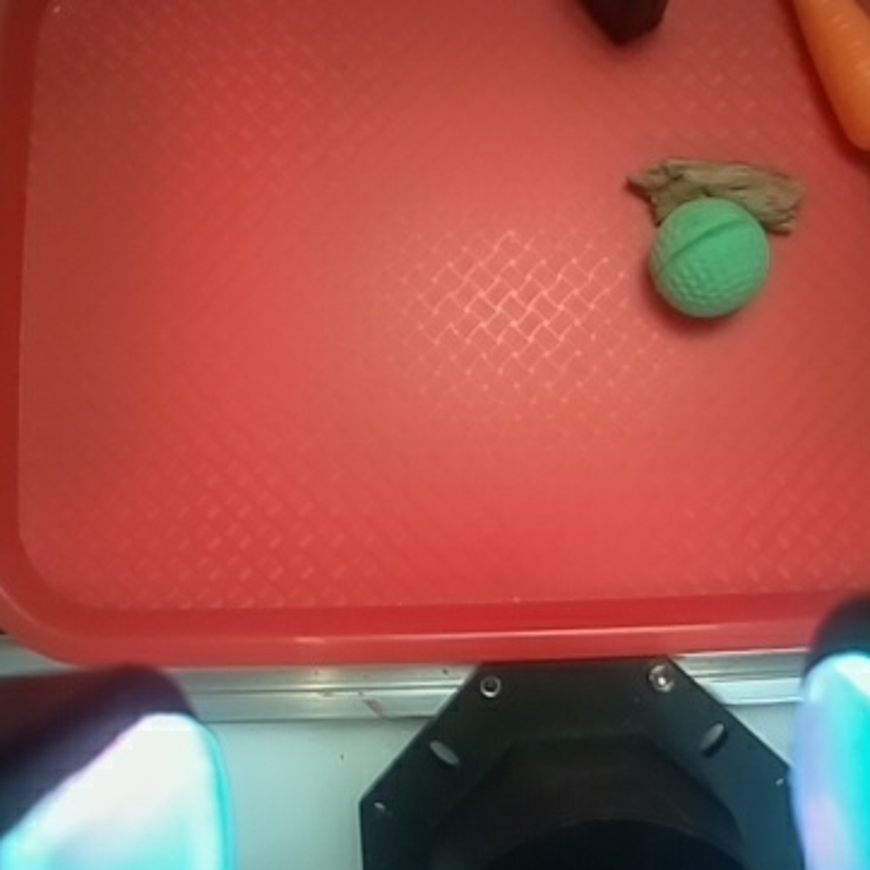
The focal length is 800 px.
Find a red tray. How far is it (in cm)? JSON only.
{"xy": [267, 592], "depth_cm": 28.8}
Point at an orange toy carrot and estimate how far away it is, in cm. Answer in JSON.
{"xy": [856, 58], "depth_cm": 29.2}
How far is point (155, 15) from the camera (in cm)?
30.8
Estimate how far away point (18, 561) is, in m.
0.283
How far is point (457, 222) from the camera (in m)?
0.303
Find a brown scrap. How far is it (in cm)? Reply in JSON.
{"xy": [724, 191], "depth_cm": 28.8}
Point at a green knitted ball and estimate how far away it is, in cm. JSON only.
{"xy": [712, 258], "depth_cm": 26.4}
